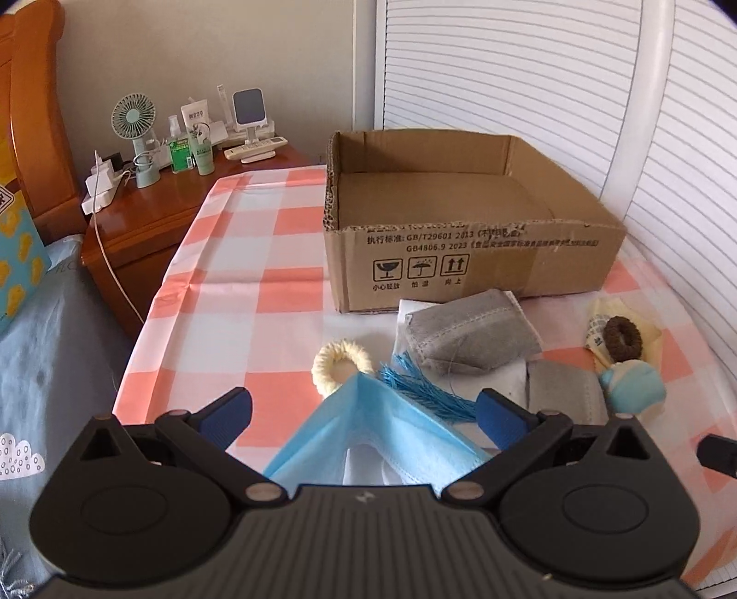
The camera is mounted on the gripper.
Question: what depth is the checked tablecloth at 258,295 at
Answer: Approximately 28.5 centimetres

Question: what depth is the spot at 383,72 at
Answer: Approximately 83.6 centimetres

Question: what depth is the spot at 416,351 at
Answer: Approximately 23.3 centimetres

Question: what depth is the spot at 487,130 at
Answer: Approximately 62.9 centimetres

Question: what depth is the spot at 102,254 at
Answer: Approximately 45.7 centimetres

Question: what depth is the spot at 633,454 at
Answer: Approximately 6.4 centimetres

